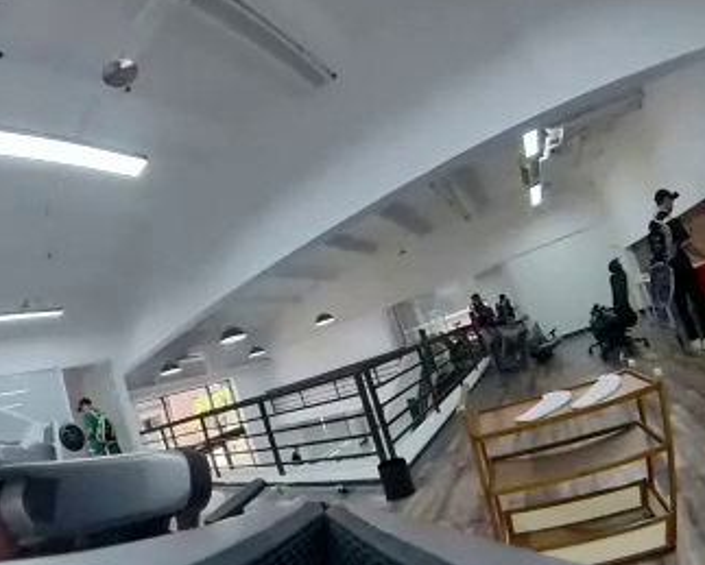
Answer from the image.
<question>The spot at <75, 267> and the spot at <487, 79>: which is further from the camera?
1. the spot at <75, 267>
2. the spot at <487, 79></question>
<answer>1.</answer>
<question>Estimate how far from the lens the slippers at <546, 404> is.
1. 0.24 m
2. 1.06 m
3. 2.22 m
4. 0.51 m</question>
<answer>2.</answer>
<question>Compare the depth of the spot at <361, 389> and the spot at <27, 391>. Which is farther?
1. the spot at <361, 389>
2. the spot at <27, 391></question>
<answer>2.</answer>
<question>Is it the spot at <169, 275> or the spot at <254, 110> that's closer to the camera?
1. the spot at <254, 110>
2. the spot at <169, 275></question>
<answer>1.</answer>
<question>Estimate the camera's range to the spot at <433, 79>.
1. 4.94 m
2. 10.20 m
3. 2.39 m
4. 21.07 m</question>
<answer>3.</answer>
